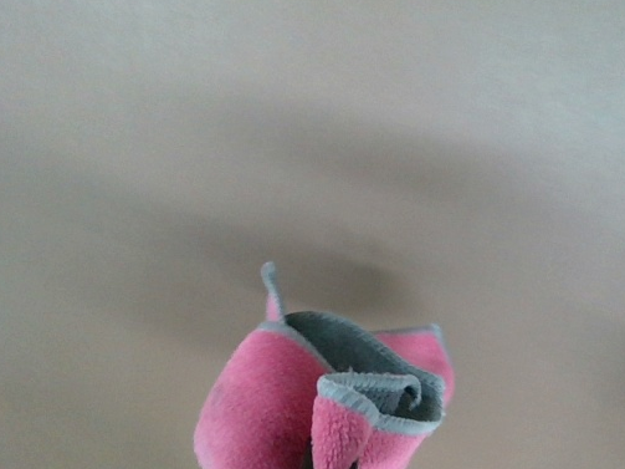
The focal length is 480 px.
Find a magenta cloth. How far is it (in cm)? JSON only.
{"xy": [328, 382], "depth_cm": 14.5}
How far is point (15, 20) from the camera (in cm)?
48.1
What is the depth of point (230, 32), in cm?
43.0
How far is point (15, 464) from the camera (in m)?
0.702
